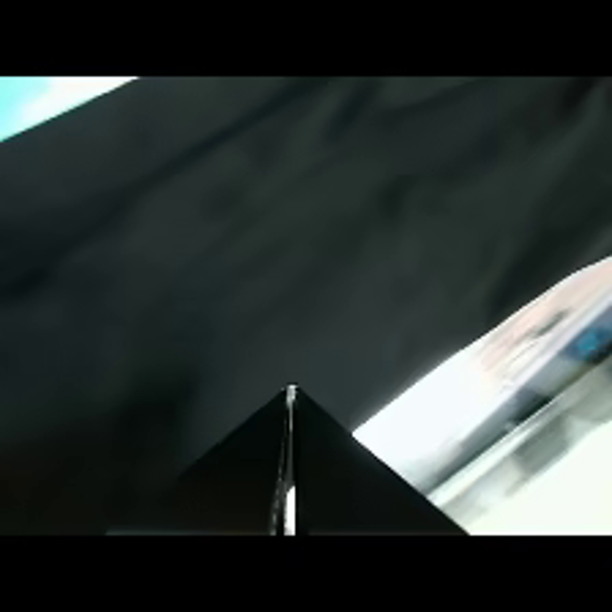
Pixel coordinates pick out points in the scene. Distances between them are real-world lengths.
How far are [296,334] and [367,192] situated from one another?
0.063 meters

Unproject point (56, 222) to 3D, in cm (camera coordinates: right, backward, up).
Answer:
(-7.5, -21.5, 3.1)

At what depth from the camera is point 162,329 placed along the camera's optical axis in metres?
0.241

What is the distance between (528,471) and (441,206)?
0.543 ft

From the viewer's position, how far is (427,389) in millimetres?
305

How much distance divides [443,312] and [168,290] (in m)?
0.126

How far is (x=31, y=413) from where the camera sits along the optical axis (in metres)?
0.232

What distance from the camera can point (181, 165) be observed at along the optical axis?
22.4 centimetres

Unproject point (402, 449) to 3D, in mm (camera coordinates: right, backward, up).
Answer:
(56, -311, -63)

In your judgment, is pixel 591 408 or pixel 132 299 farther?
pixel 591 408

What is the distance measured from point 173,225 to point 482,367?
16.8 cm

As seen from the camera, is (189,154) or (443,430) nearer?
(189,154)

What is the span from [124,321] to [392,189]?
11.6cm

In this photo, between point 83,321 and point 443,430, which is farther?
point 443,430

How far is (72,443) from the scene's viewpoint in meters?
0.242

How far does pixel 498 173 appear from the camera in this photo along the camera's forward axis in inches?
11.01

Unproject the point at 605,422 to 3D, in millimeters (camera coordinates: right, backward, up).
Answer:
(178, -365, -59)

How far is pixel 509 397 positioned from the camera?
33.0cm

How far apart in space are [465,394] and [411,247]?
0.283 ft

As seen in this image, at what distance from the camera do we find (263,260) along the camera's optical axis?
24.9 centimetres

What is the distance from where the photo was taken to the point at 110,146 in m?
0.213
